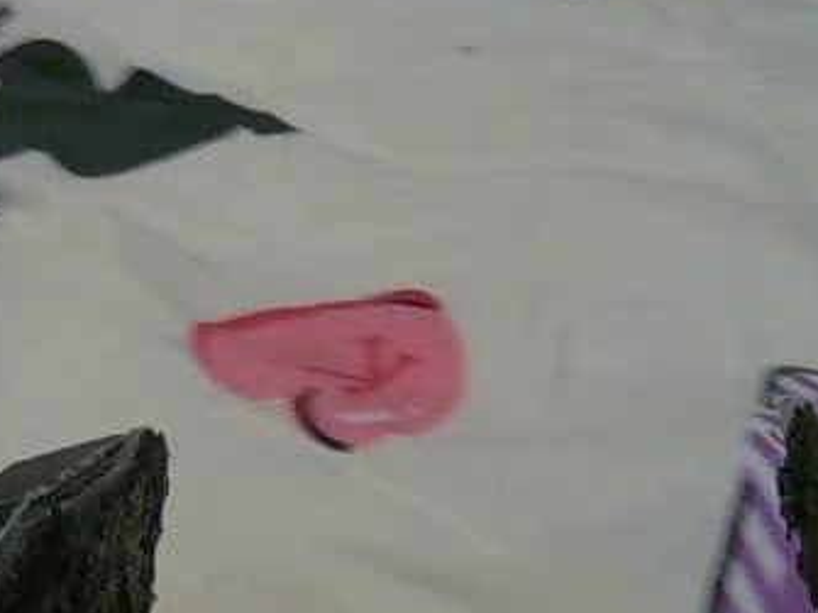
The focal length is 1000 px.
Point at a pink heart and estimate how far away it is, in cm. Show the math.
Position in the image: (338, 365)
Edge pixels: (230, 391), (465, 356)
Size in pixels = sqrt((465 - 230)^2 + (391 - 356)^2) = 238 px
Real size: about 6.4 cm
Distance = focal length * real size / size in pixels = 1000 * 6.4 / 238 = 26.9 cm
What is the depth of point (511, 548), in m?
0.233
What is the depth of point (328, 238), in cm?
30.7
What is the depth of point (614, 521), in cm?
23.2
